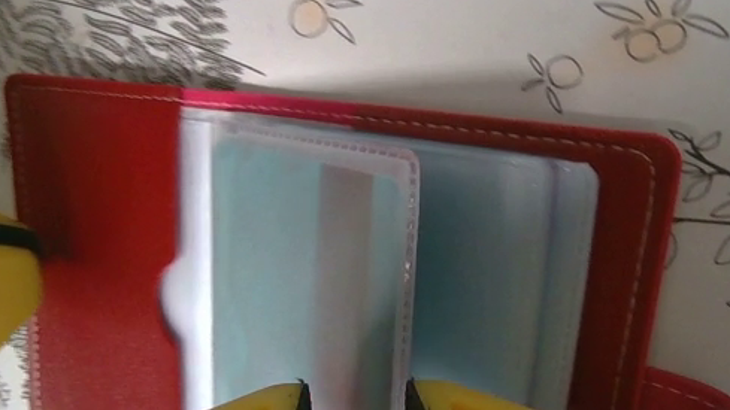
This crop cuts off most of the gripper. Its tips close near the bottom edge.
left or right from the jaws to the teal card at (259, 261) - Left
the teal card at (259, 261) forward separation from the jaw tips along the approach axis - 1.4 in
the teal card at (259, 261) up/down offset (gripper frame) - Up by 0.2 in
